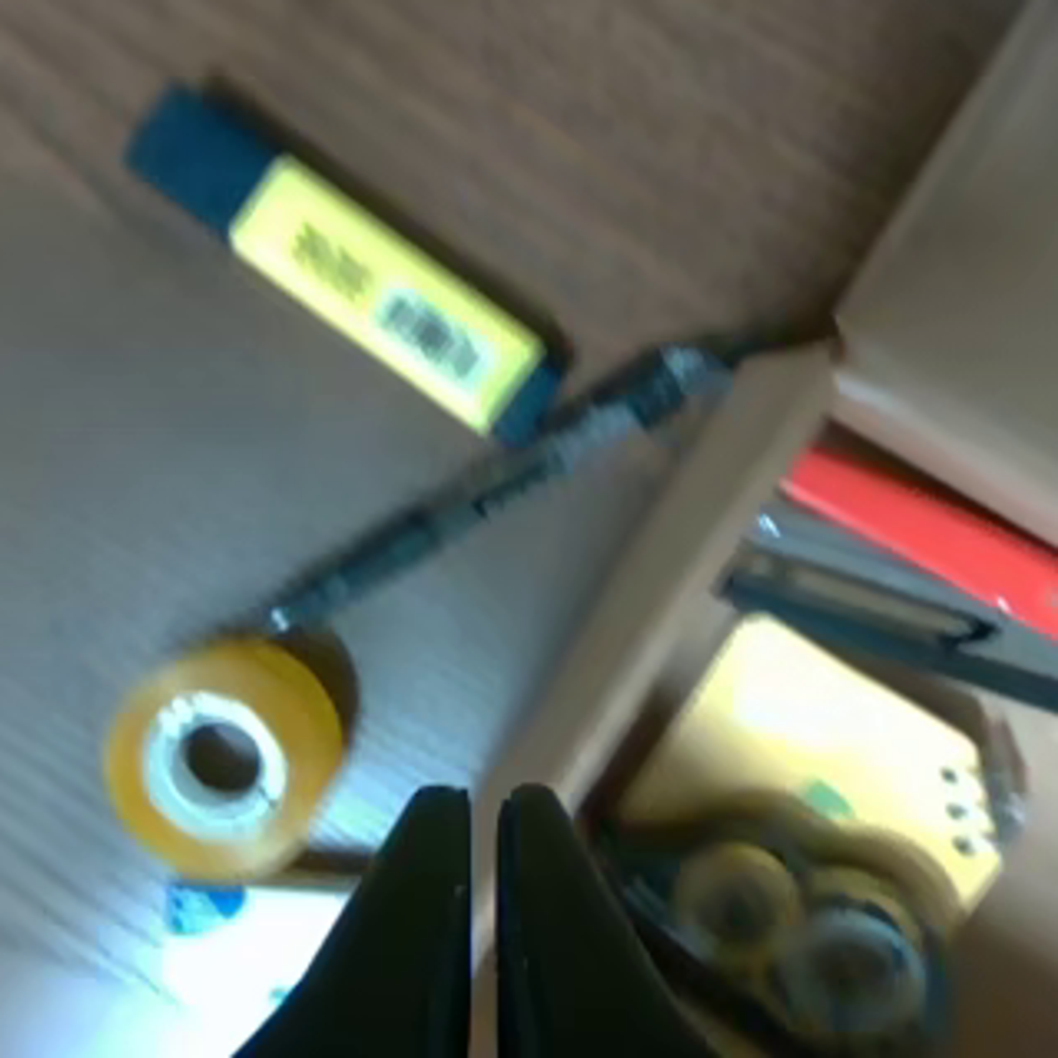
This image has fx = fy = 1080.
Would tapping the yellow tape roll at pixel (227, 727) from the right move it closer to the middle of the image?
Options: yes | no
no
Drag the yellow tape roll at pixel (227, 727) horizontally toward the nearest side edge of the frame. Which of its sides is at the back, right or left?
Options: left | right
right
